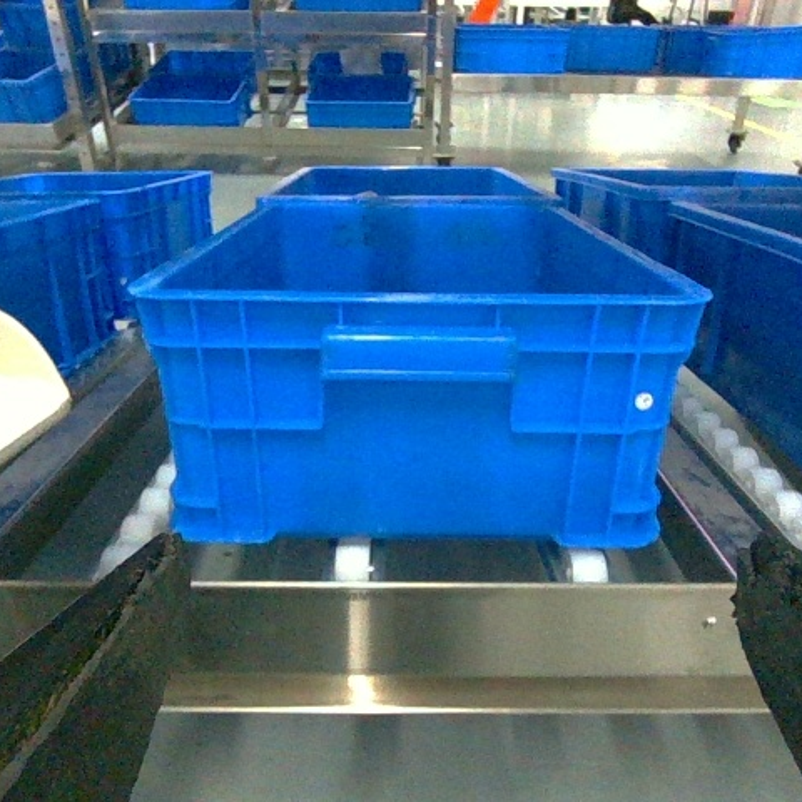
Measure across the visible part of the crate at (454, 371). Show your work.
True size ~ 29.4 cm
Edges: (158, 366), (676, 375)
Apparent size = sqrt((676 - 158)**2 + (375 - 366)**2) = 518 px
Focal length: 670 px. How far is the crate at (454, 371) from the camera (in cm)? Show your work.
Depth = focal length * true size / apparent size = 670 * 29.4 / 518 = 38.0 cm
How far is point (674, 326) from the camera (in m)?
0.37
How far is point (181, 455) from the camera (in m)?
0.40
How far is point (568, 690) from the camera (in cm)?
40.4
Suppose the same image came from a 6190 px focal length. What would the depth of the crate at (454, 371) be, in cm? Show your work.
Depth = focal length * true size / apparent size = 6190 * 29.4 / 518 = 351.3 cm
